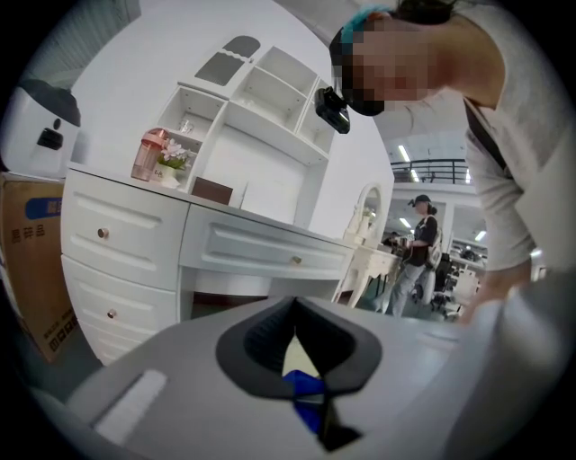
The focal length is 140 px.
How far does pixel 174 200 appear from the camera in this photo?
0.769 feet

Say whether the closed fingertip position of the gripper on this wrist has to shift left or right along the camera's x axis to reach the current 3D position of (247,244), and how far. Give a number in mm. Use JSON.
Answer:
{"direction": "left", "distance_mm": 119}

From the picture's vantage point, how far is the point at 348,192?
1368mm

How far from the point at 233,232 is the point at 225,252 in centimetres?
5.3

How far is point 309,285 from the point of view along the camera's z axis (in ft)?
2.411

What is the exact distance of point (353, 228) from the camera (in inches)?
57.74

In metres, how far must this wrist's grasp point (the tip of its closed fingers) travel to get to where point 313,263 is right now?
0.362

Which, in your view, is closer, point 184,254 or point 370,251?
point 184,254

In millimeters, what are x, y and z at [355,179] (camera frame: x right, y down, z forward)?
(718, -566, 1385)

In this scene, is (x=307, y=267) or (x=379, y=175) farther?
(x=379, y=175)

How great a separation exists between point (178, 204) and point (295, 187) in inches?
35.18

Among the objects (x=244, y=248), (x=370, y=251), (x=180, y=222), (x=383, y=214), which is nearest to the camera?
(x=180, y=222)

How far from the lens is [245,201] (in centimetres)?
86.3

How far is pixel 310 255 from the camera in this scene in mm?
446

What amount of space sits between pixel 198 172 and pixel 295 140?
0.593 metres

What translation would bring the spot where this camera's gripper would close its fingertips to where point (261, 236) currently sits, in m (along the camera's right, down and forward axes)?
(-0.085, -0.035, 0.240)

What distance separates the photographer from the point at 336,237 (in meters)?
1.401

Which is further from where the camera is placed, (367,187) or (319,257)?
(367,187)

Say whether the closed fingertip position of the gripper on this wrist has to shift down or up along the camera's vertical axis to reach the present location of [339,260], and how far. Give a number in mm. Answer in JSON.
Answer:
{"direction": "down", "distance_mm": 76}

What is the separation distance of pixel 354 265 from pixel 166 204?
1.298 m

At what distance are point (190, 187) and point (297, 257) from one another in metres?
0.582

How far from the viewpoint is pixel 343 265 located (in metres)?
0.549

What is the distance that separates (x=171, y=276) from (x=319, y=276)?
1.504 feet

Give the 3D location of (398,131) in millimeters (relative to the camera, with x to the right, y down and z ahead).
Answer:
(3975, -3645, 3566)

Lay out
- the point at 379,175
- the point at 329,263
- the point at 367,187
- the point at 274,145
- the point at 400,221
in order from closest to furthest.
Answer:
1. the point at 329,263
2. the point at 274,145
3. the point at 367,187
4. the point at 379,175
5. the point at 400,221

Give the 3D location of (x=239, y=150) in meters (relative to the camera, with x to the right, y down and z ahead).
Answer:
(-0.338, -0.527, 0.794)

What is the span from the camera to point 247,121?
0.659m
